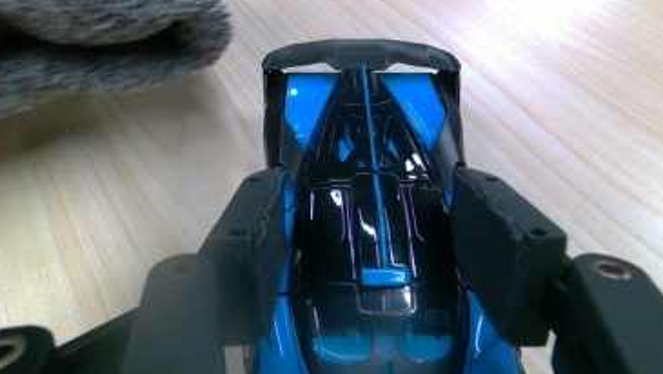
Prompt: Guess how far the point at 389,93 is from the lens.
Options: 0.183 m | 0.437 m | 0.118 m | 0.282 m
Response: 0.118 m

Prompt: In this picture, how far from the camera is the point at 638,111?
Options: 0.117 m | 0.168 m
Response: 0.168 m

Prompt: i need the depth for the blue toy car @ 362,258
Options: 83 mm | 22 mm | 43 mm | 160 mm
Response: 83 mm

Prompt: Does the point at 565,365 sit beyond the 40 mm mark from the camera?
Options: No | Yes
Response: Yes

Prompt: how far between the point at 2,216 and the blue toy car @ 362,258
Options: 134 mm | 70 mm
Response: 134 mm

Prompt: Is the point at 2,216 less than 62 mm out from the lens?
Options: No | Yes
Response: No

